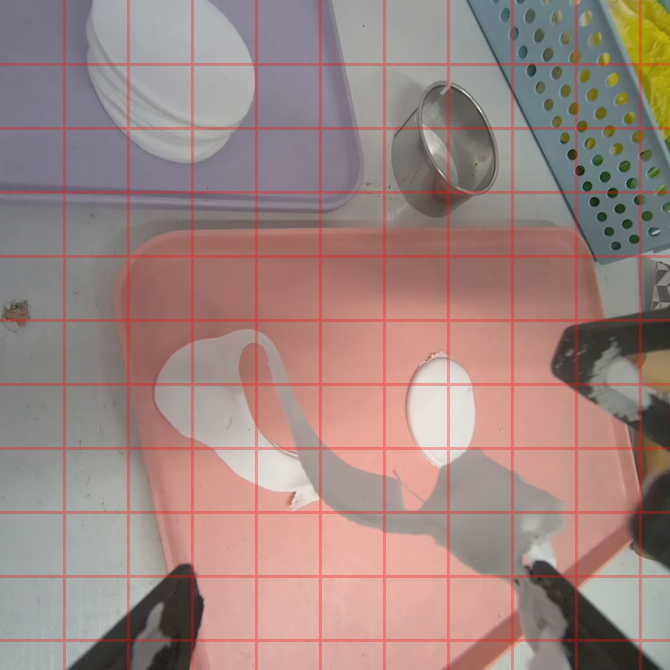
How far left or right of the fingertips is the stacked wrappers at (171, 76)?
7.5cm to the left.
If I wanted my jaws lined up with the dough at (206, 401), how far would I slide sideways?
6.6cm to the left.
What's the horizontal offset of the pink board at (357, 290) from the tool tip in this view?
1.5cm to the right.
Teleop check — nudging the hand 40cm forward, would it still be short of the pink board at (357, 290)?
No.
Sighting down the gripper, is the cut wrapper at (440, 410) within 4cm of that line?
No.
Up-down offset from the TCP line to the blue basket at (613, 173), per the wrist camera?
7.0cm up.
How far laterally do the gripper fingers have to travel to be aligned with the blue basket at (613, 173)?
24.4cm to the right.
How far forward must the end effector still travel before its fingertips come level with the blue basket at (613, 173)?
29.8cm.
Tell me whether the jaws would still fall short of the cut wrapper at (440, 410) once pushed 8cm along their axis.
Yes.
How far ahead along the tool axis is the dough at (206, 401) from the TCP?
10.0cm.
